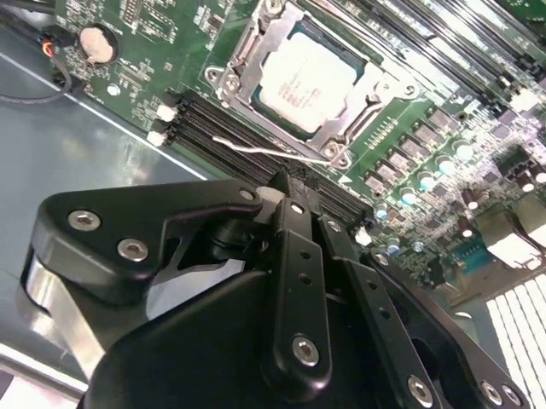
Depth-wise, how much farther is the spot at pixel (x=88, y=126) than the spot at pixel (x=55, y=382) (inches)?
~3.4 inches
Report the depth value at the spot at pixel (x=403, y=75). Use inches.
~6.8 inches
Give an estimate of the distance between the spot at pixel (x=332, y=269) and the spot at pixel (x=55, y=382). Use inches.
~4.3 inches
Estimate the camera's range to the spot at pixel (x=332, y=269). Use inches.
~4.1 inches
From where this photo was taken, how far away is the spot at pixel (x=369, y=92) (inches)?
~7.0 inches
